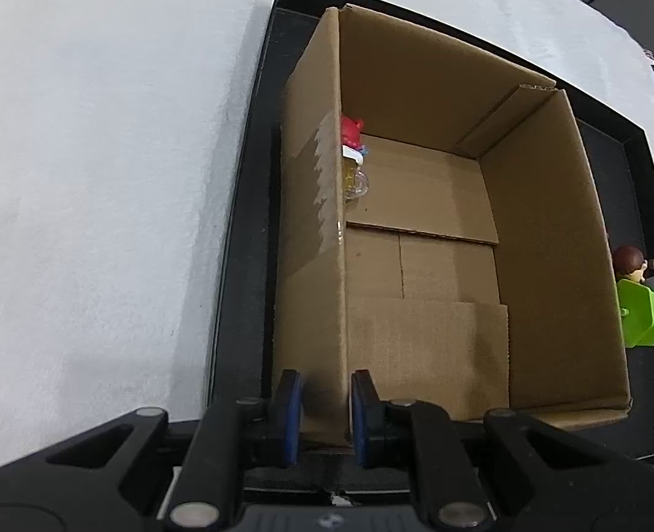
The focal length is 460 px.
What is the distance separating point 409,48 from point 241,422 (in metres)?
0.20

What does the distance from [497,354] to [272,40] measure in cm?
27.0

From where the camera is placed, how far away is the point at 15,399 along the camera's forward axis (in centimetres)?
18.9

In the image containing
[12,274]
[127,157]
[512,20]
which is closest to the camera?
[12,274]

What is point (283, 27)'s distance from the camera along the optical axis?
1.045 ft

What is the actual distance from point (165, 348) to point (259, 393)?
5.4 cm

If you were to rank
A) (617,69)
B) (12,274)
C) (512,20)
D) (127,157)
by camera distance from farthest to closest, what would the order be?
(617,69), (512,20), (127,157), (12,274)

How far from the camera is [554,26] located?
1.529 ft

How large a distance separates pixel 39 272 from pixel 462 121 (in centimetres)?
26.5

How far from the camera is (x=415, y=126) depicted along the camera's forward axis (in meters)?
0.28

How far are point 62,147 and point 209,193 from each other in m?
0.10

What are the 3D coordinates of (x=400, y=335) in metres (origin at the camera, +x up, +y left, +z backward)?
(-0.039, -0.041, -0.251)

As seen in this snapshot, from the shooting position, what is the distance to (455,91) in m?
0.25

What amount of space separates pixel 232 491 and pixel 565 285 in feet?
0.73

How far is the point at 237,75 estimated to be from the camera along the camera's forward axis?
0.29 m

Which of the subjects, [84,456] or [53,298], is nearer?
[84,456]

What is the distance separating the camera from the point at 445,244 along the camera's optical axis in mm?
284

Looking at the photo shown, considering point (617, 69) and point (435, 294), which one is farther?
point (617, 69)

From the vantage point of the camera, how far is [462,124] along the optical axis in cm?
27.2

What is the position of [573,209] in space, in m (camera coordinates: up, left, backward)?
(0.032, -0.137, -0.228)

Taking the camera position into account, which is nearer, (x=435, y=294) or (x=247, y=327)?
(x=247, y=327)

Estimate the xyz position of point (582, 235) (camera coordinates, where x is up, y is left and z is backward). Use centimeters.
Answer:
(1.7, -13.9, -22.2)

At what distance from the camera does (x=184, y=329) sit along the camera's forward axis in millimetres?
231
